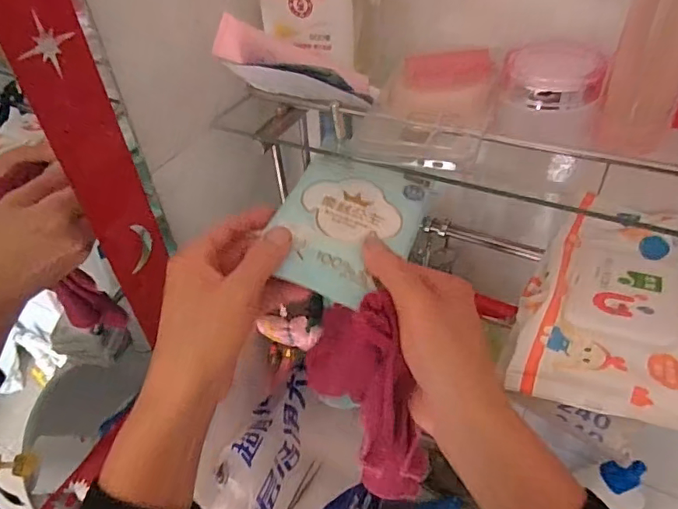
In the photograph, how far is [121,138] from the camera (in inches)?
13.78

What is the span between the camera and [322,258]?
35.7 cm

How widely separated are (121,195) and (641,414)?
1.193ft

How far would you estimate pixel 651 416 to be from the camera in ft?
1.04

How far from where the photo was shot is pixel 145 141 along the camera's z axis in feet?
1.24

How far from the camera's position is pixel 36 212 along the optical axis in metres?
0.38

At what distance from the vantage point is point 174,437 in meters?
0.29

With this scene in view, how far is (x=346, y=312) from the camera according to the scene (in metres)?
0.33

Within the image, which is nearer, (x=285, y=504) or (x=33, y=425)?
(x=285, y=504)

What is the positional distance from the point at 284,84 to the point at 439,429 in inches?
10.50

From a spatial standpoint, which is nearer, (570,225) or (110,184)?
(110,184)

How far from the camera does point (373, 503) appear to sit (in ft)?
2.14

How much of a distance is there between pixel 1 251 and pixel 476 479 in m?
0.37

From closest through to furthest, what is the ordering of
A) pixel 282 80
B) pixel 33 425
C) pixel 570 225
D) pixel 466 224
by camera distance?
pixel 282 80 < pixel 570 225 < pixel 466 224 < pixel 33 425

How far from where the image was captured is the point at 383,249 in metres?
0.35

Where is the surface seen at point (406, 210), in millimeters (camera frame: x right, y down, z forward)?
(50, -33, 396)

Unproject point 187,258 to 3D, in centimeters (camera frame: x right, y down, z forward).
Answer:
(-10.0, 0.3, 33.5)

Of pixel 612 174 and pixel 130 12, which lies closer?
pixel 130 12

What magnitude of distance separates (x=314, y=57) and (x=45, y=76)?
0.20 metres

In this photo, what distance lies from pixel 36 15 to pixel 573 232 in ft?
1.33

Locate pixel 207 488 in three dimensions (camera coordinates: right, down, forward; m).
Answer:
(-0.160, 0.283, 0.618)

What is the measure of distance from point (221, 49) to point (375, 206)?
16.3 cm

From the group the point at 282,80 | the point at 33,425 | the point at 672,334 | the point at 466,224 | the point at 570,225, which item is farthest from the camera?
the point at 33,425
